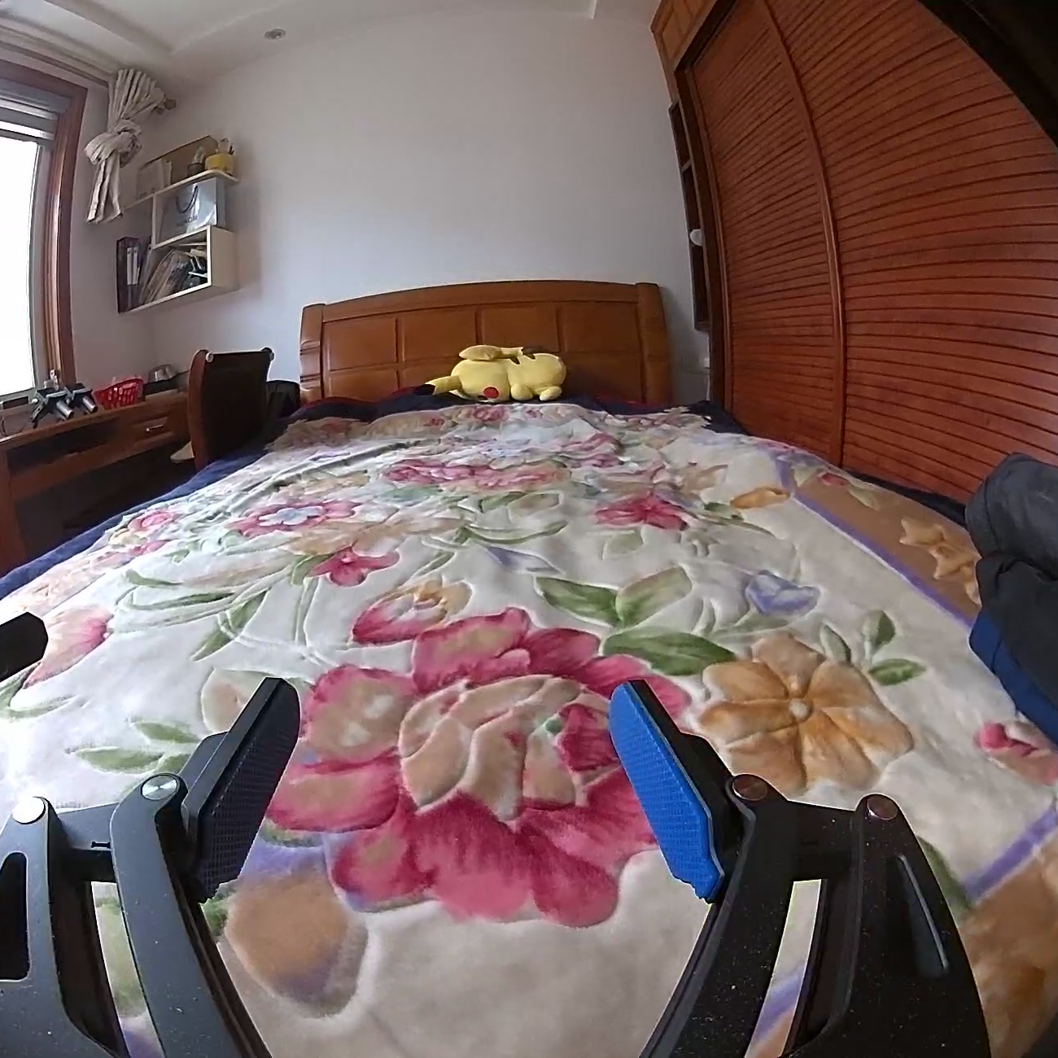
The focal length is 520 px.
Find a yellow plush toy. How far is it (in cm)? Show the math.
Pixel: (487, 373)
Edges: (453, 370), (565, 378)
Size in the image = √((565 - 453)² + (378 - 370)²) = 112 px
Real size ≈ 39.7 cm
Distance from the camera = focal length · real size / size in the image = 520 · 39.7 / 112 = 184.3 cm
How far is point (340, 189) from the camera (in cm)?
175.9
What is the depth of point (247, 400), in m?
1.65
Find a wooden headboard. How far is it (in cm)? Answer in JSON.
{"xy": [365, 347], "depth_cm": 192.0}
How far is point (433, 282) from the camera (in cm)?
189.2
